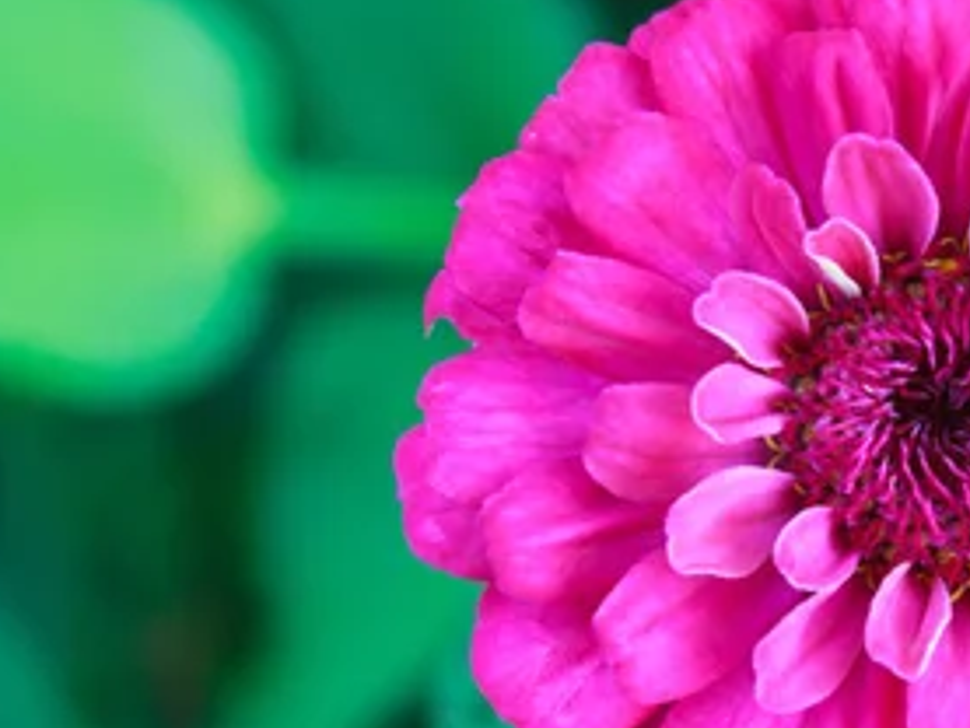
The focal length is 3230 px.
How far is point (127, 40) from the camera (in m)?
0.314
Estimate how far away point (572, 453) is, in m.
0.201
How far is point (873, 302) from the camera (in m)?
0.214
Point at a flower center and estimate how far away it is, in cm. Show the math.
Pixel: (936, 418)
Opposite edges: (926, 572), (947, 253)
Size in pixels = √((947 - 926)² + (572 - 253)²) = 320 px
Actual size ≈ 2.1 cm
Depth = focal length · actual size / size in pixels = 3230 · 2.1 / 320 = 21.2 cm
